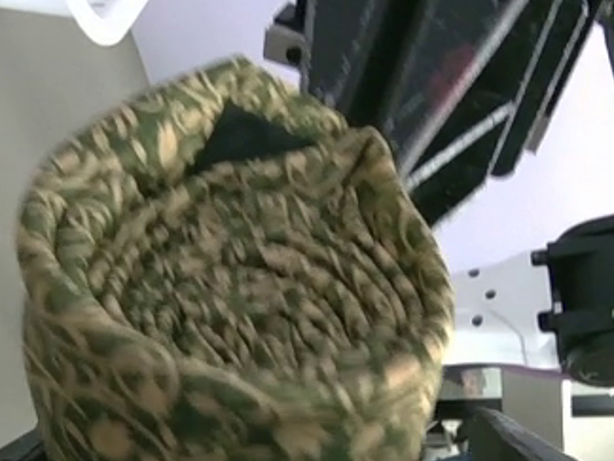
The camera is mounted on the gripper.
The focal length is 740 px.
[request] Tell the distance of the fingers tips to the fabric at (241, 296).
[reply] The distance from the fingertips to the fabric at (241, 296) is 5 cm.
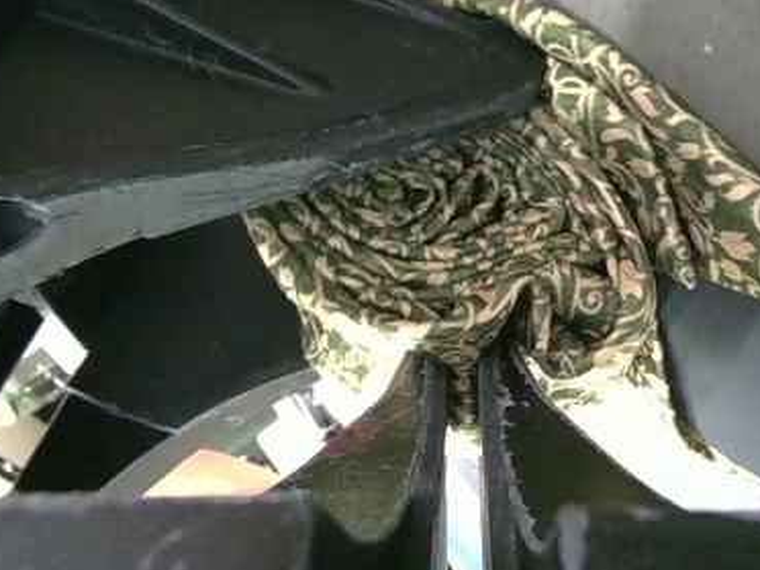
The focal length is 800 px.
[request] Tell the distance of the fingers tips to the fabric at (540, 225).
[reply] The distance from the fingertips to the fabric at (540, 225) is 3 cm.
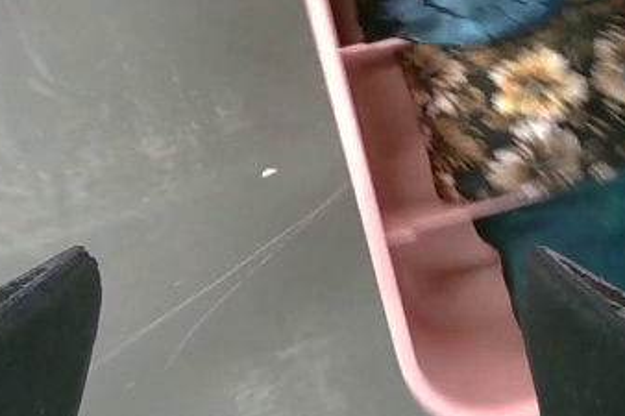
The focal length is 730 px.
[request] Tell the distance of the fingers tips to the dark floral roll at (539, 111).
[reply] The distance from the fingertips to the dark floral roll at (539, 111) is 12 cm.
